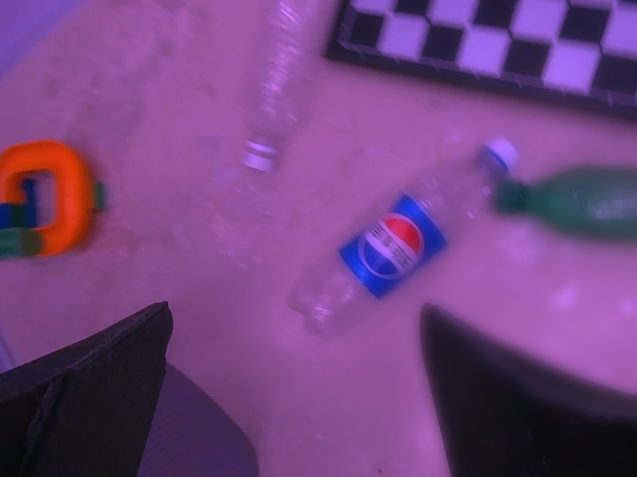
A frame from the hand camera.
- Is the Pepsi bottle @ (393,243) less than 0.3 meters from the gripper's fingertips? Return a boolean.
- True
